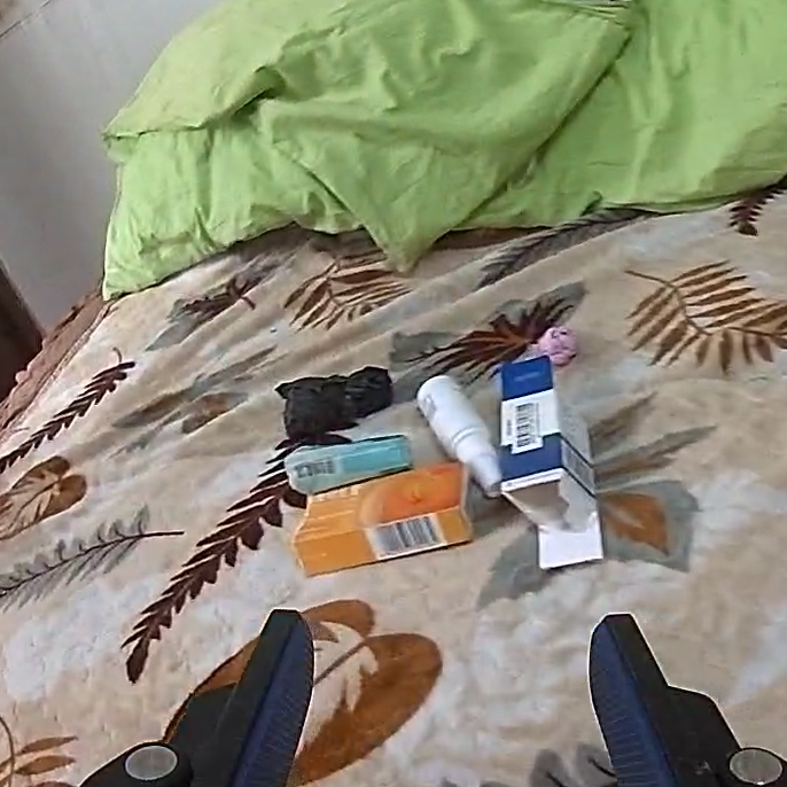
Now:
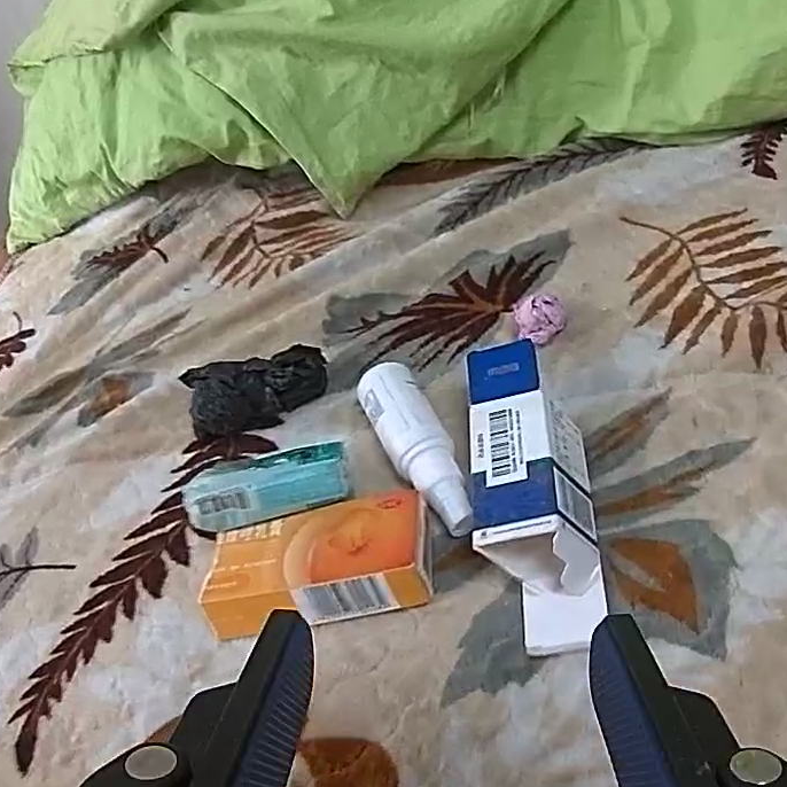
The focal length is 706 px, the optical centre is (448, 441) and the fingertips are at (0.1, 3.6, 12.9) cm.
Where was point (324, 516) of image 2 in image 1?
[391, 481]
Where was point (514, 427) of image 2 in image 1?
[534, 414]
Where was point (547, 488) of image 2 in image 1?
[557, 452]
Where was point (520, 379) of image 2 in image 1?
[539, 382]
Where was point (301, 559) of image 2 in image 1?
[374, 508]
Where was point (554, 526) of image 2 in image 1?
[561, 475]
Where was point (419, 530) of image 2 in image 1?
[462, 489]
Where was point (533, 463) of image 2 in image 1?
[547, 436]
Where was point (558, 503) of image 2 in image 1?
[564, 462]
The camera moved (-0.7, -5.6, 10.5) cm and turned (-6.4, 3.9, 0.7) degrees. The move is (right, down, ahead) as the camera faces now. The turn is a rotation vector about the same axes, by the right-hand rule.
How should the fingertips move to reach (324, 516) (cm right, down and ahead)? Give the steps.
Match in image 1: (391, 481)
Lens distortion: small
With the camera's turn undone = (391, 481) rotated by (6.4, -3.9, -0.7) degrees = (342, 403)
Shift in y = 403 - 516 = -113 px
Pixels from centre = 403 - 441 = -38 px
Depth = (focal length * move down - pixels from centre * move ahead) / shift = (706 * (-5.6) - (-38) * 10.5) / (-113) = (-3953.6 - (-399)) / (-113) = -3554.6 / (-113) = 31.5 cm
Right of the camera = (x - centre x) * depth / focal length = (324 - 448) * 31.5 / 706 = -5.5 cm
Down from the camera = (y - centre y) * depth / focal length = (516 - 441) * 31.5 / 706 = 3.3 cm
From the fingertips = (right, down, depth) - fingertips = (-5.5, 3.3, 31.5) - (0.1, 3.6, 12.9) = (-5.6, -0.3, 18.6) cm
Between the fingers? no
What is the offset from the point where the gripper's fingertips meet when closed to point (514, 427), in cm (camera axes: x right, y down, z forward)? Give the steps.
Match in image 1: (534, 414)
Lens distortion: small
With the camera's turn undone = (534, 414) rotated by (6.4, -3.9, -0.7) degrees = (485, 334)
Shift in y = 334 - 427 = -93 px
Pixels from centre = 334 - 441 = -107 px
Depth = (focal length * move down - pixels from centre * move ahead) / shift = (706 * (-5.6) - (-107) * 10.5) / (-93) = (-3953.6 - (-1123.5)) / (-93) = -2830.1 / (-93) = 30.4 cm
Right of the camera = (x - centre x) * depth / focal length = (514 - 448) * 30.4 / 706 = 2.8 cm
Down from the camera = (y - centre y) * depth / focal length = (427 - 441) * 30.4 / 706 = -0.6 cm
From the fingertips = (right, down, depth) - fingertips = (2.8, -0.6, 30.4) - (0.1, 3.6, 12.9) = (2.7, -4.2, 17.5) cm
Between the fingers? no
